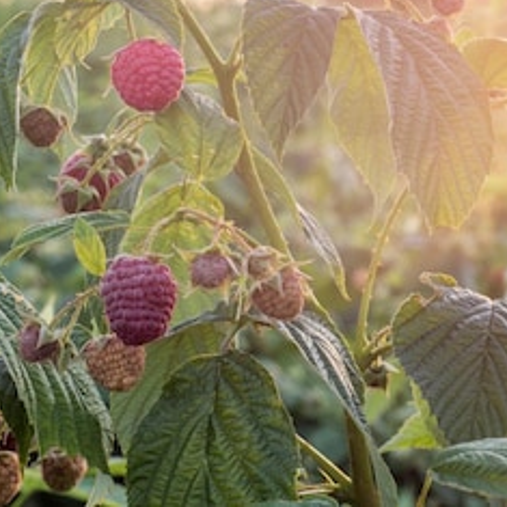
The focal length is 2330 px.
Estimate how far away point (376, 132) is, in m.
0.609
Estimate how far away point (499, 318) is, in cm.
63.1
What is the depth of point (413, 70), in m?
0.584
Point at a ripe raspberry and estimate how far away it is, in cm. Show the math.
Location: (139, 298)
Edges: (134, 257), (141, 344)
Apparent size = sqrt((141 - 134)^2 + (344 - 257)^2) = 87 px
Actual size: about 2.1 cm
Depth = focal length * actual size / apparent size = 2330 * 2.1 / 87 = 56.2 cm
